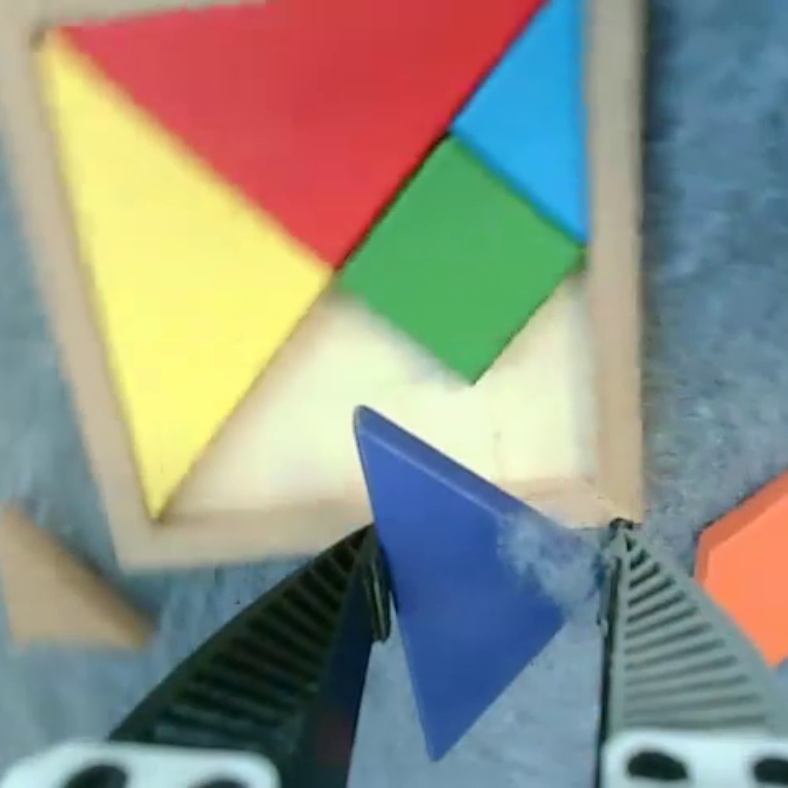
Query: Is the green wooden square small enough across to fit a 8 cm opening? (Y/N)
Result: Y
Query: Depth of the square wooden tray from the viewer? In cm, please. Number only.
Result: 14.5
Query: Quick one: depth of the dark blue wooden triangle? In cm, please. Number only.
Result: 12.0
Query: Let me know the depth of the green wooden square. In cm, please. Number only.
Result: 14.6
